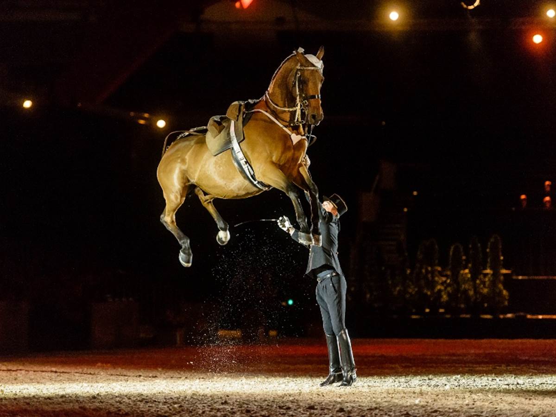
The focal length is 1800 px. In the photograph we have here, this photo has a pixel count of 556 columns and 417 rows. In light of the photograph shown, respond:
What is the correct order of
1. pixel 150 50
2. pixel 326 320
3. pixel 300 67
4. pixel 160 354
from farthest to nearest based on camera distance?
pixel 160 354, pixel 150 50, pixel 326 320, pixel 300 67

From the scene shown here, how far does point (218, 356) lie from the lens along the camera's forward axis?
105ft

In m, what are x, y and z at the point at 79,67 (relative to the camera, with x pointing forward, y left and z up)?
(31.91, 3.51, 2.49)

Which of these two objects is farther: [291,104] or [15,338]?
[15,338]

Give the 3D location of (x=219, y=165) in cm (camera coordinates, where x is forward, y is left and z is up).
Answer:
(1645, 54, 40)

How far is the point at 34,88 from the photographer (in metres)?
34.2

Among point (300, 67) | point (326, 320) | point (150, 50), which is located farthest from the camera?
point (150, 50)

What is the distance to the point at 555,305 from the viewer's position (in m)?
46.3

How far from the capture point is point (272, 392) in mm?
19141

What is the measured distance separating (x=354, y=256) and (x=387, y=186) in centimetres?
422

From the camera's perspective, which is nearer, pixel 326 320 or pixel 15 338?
pixel 326 320

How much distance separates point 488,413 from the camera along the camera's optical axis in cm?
1518

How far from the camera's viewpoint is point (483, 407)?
16.0 meters

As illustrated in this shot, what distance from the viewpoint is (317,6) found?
1452 inches

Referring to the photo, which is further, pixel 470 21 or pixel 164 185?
pixel 470 21

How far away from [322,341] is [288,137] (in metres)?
24.2

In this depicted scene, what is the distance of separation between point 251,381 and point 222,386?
138 cm

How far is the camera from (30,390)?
20078 mm

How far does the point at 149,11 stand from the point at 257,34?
1031cm

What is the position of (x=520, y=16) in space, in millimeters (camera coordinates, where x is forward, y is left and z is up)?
(34125, -4593, 3636)

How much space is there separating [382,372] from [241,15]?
13261 millimetres

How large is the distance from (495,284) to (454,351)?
11628 millimetres

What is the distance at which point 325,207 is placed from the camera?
1878 cm
